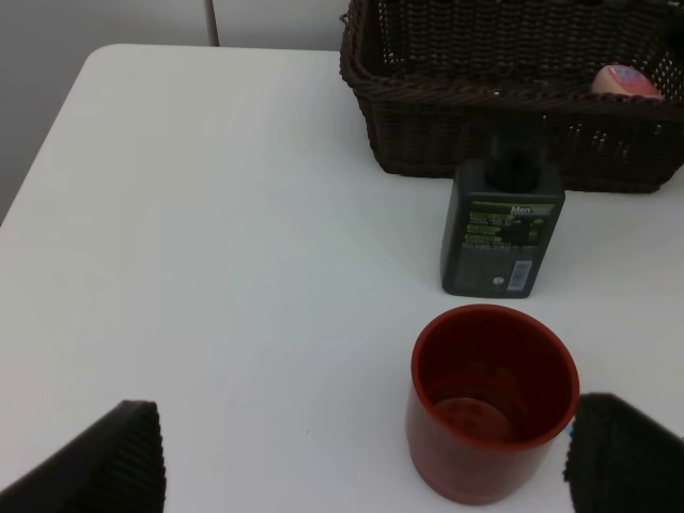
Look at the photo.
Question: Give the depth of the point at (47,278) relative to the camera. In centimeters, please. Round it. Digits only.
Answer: 48

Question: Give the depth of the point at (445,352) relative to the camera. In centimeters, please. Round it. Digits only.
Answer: 38

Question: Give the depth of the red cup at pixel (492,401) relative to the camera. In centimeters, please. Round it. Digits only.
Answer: 41

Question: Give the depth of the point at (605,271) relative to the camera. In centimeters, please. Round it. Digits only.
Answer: 49

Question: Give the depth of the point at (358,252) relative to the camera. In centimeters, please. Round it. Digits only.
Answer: 50

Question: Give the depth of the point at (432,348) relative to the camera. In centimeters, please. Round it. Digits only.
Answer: 36

